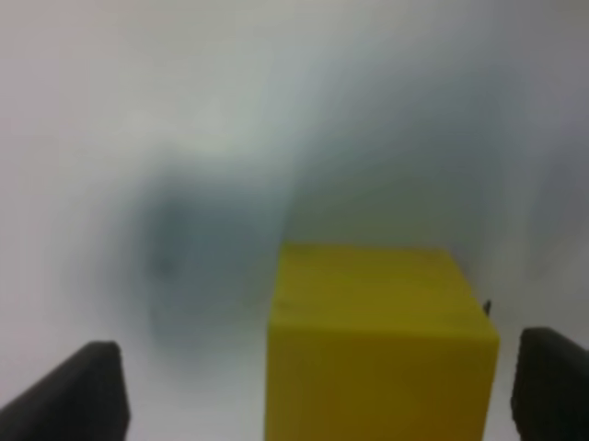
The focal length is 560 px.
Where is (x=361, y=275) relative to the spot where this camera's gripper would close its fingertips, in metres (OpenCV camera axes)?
(0.012, -0.018, 0.001)

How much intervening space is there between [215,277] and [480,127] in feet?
0.236

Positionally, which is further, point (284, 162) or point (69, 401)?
point (284, 162)

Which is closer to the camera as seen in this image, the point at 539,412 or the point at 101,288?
the point at 539,412

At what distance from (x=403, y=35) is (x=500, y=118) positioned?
2.9 cm

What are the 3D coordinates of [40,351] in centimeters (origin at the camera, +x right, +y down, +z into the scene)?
(-6.5, 3.3, 14.5)

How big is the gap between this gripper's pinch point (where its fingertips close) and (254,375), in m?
0.031

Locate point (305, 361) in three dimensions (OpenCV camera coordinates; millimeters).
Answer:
(2, 25, 100)

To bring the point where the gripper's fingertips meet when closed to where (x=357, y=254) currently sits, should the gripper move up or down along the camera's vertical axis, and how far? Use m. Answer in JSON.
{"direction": "up", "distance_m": 0.022}

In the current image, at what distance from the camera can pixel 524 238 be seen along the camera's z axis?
0.135m

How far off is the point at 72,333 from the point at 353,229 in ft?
0.249

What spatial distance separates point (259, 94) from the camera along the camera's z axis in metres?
0.126

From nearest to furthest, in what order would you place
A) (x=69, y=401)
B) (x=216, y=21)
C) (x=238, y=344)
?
(x=69, y=401), (x=216, y=21), (x=238, y=344)

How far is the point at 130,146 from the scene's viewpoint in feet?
0.426

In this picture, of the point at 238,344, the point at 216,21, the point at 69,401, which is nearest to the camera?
the point at 69,401

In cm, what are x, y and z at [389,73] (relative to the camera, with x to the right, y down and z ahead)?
(2.1, -3.3, 12.5)

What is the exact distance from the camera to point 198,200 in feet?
0.437

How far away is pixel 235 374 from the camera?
0.146 metres

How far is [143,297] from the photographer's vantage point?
0.140 meters

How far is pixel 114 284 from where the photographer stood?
0.139 m

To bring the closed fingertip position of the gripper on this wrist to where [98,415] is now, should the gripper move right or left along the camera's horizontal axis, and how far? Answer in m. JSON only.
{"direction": "left", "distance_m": 0.039}

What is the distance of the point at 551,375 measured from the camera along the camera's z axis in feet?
0.338

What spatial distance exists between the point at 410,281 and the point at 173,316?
0.061 meters

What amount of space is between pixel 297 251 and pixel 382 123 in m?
0.036

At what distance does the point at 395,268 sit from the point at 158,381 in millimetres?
69

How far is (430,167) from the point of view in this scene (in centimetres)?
13.0

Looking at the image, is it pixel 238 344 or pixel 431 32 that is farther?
pixel 238 344
